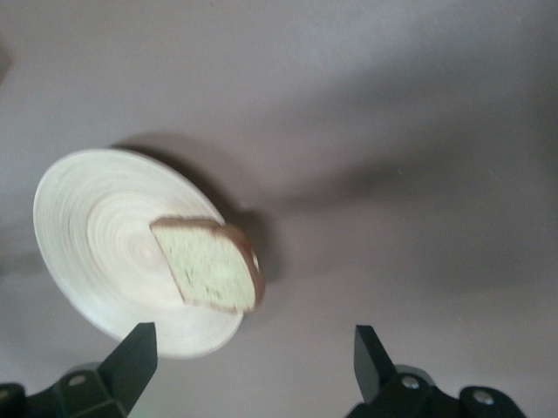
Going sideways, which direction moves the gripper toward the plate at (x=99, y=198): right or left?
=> Left.
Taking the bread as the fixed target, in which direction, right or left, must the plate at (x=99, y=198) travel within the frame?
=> Right.
